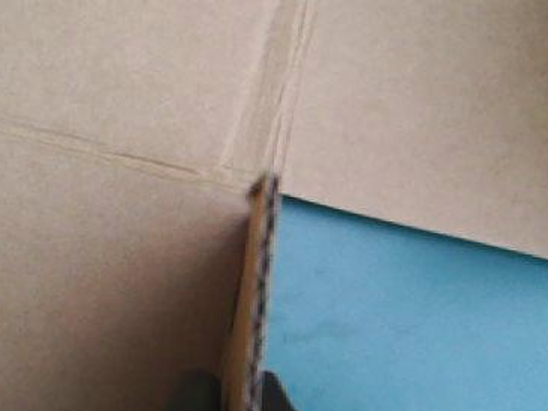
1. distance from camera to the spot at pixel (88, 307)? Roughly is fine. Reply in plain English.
I'd say 16 centimeters.
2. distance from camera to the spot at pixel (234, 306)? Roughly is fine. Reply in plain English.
I'd say 17 centimeters.
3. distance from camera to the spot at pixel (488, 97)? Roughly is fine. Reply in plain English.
I'd say 19 centimeters.
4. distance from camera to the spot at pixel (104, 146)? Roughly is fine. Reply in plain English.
I'd say 17 centimeters.
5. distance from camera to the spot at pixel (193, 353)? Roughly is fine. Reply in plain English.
I'd say 16 centimeters.
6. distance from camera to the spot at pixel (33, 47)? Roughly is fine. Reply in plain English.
I'd say 17 centimeters.
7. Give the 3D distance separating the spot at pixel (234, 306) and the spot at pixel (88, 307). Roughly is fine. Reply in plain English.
Best guess: 3 centimeters.
